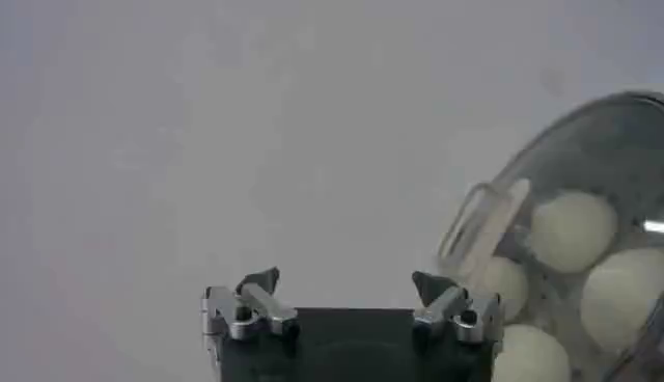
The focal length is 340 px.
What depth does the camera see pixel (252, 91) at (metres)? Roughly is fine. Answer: 0.56
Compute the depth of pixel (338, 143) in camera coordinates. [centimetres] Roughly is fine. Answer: 57
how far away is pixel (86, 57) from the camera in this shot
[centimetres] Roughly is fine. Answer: 55
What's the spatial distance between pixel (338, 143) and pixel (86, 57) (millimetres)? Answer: 436
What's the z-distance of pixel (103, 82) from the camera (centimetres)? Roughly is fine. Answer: 55
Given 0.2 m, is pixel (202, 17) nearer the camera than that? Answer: no
